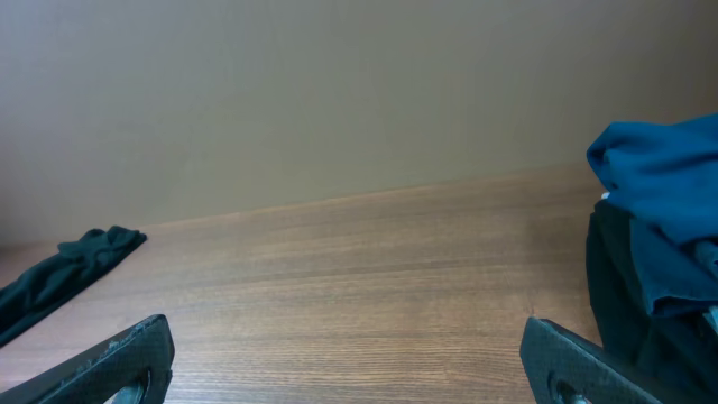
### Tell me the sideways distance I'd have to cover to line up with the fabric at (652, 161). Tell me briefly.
0.234m to the right, roughly.

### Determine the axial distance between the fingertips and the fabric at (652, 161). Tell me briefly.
0.203m from the fingertips.

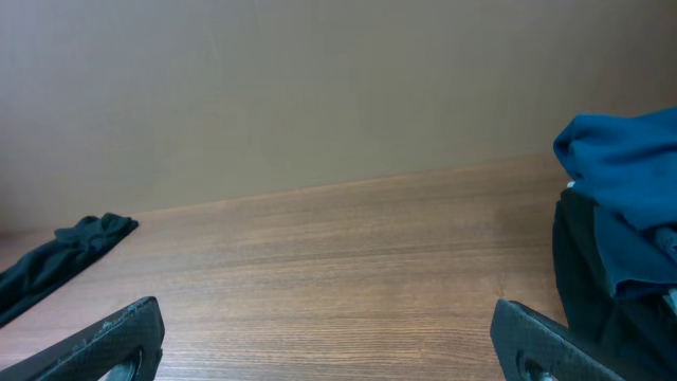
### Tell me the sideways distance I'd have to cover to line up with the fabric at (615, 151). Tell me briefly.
0.234m to the right, roughly.

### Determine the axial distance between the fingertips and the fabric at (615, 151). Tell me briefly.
0.203m from the fingertips.

